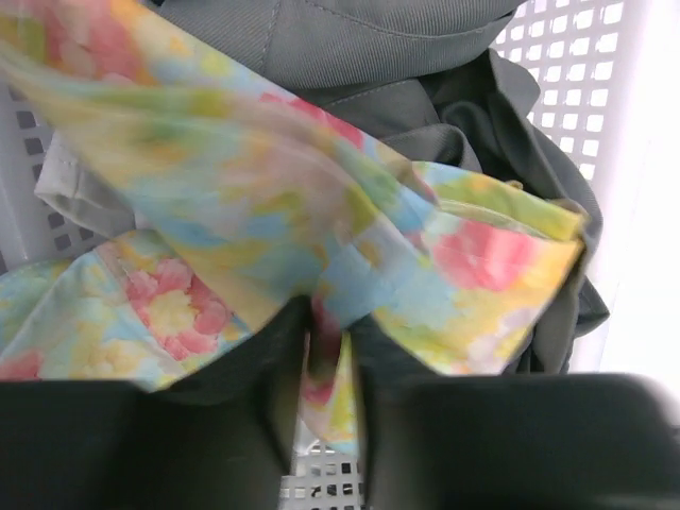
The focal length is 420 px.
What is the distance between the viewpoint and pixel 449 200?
0.143 metres

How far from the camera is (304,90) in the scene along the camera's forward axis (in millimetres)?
167

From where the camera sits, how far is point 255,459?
0.202 ft

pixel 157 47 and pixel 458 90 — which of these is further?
pixel 458 90

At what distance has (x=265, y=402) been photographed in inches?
2.63

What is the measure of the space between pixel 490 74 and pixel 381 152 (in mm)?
86

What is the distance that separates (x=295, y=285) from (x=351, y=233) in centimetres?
3.1

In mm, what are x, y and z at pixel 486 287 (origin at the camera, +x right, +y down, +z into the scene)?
(51, 9, 147)

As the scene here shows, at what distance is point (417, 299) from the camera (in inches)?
5.67

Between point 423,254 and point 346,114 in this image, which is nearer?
point 423,254

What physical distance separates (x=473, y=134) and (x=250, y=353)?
0.535 feet

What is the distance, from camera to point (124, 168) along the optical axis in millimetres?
136

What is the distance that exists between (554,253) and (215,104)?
0.409 feet

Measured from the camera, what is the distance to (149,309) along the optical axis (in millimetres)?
165

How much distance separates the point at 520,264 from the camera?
0.478 feet

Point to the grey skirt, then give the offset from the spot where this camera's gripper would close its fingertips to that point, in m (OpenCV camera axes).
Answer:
(351, 44), offset (0.009, -0.092, -0.005)

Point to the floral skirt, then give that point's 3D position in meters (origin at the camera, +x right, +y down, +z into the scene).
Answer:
(318, 214), at (-0.008, -0.015, 0.135)

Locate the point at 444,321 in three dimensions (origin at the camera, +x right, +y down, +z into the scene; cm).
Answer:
(3.7, 2.2, 14.9)
